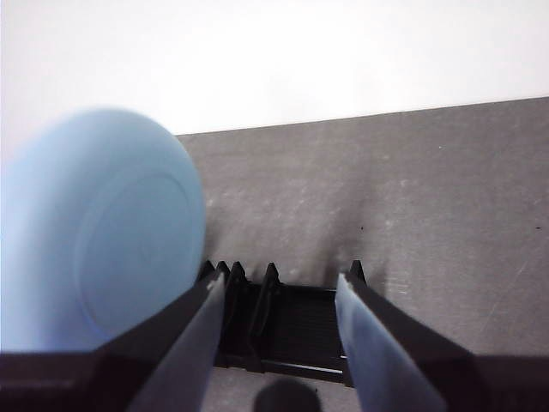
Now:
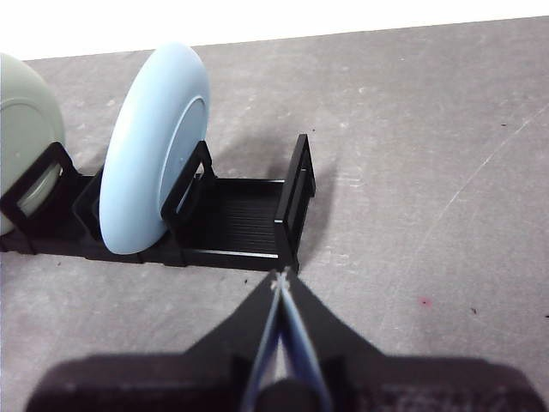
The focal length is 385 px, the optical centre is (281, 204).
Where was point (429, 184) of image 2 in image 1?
[470, 293]
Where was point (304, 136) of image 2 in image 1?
[358, 263]
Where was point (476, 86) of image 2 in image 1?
[511, 181]
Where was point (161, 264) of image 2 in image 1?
[243, 369]
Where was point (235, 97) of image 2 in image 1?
[289, 189]
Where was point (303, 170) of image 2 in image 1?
hidden
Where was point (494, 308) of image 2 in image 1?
out of view
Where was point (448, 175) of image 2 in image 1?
[487, 284]
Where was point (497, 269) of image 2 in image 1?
hidden
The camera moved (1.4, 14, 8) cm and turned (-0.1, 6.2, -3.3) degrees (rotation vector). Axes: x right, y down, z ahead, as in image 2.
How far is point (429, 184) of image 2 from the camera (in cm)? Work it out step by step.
Same point in image 1: (470, 293)
Lens distortion: small
With the camera's turn undone = (470, 293) rotated by (0.1, -6.2, 3.3) degrees = (416, 297)
Shift in y = 297 - 184 = 113 px
Pixels from centre = 297 - 204 = 93 px
Depth = (focal length * move down - pixels from centre * move ahead) / shift = (385 * 14 - 93 * 8) / 113 = (5390 - 744) / 113 = 4646 / 113 = 41.1 cm
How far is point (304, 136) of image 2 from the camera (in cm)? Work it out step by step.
Same point in image 1: (358, 263)
Lens distortion: small
With the camera's turn undone = (358, 263) rotated by (0.1, -6.2, 3.3) degrees = (312, 265)
Shift in y = 265 - 136 = 129 px
Pixels from centre = 265 - 204 = 61 px
Depth = (focal length * move down - pixels from centre * move ahead) / shift = (385 * 14 - 61 * 8) / 129 = (5390 - 488) / 129 = 4902 / 129 = 38.0 cm
